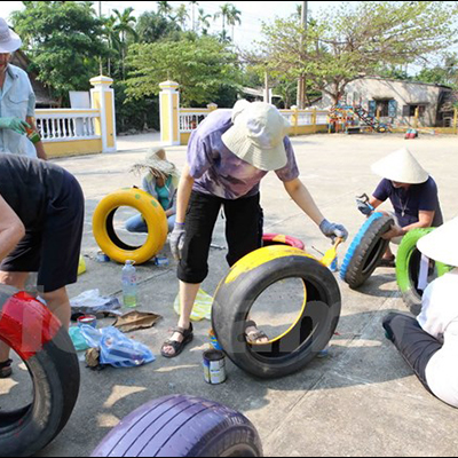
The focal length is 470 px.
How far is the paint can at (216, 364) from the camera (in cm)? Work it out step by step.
Opposite edges: (212, 348), (216, 384)
Real size ≈ 20.7 cm
Size in pixels = √((216 − 212)² + (384 − 348)²) = 36 px
Distance from the camera = focal length × real size ÷ size in pixels = 470 × 20.7 ÷ 36 = 270.2 cm
